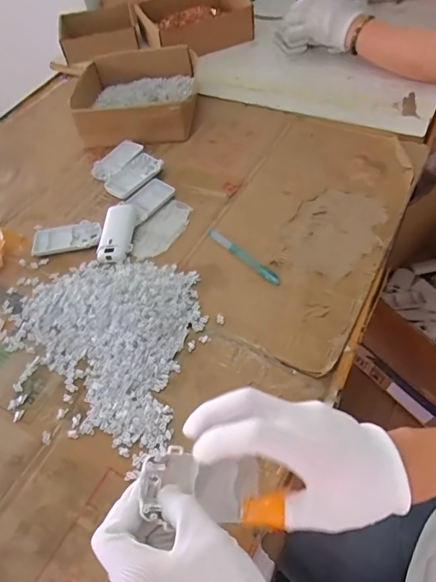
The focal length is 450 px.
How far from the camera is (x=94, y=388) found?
488 millimetres

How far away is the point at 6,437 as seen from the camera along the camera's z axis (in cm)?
46.5

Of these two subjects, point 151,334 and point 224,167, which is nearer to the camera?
point 151,334

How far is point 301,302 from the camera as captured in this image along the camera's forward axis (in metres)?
0.535

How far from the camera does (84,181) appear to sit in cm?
71.6

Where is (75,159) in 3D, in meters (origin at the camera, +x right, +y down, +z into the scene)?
(-0.239, -0.220, 0.749)

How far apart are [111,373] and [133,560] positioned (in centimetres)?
24.3

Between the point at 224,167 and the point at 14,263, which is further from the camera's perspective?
the point at 224,167

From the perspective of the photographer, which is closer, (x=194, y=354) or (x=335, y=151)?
(x=194, y=354)

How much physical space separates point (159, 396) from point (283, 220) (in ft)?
0.980

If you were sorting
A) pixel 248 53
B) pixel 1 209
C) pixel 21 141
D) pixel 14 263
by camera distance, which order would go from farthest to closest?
1. pixel 248 53
2. pixel 21 141
3. pixel 1 209
4. pixel 14 263

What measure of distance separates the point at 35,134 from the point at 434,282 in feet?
2.697

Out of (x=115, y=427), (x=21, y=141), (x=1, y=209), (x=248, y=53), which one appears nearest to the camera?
(x=115, y=427)

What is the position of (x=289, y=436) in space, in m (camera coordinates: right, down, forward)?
(0.047, 0.094, 0.289)

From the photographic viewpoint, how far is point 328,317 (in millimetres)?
523

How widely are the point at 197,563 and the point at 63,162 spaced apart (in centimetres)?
65.7

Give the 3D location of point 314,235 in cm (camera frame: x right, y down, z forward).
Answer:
(12.8, -7.3, 59.2)

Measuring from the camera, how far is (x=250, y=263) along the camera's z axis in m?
0.572

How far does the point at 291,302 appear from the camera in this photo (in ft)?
1.758

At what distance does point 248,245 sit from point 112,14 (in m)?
0.688

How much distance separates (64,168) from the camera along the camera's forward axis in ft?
2.422

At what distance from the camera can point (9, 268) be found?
0.612 metres

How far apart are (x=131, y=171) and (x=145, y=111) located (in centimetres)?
10.8
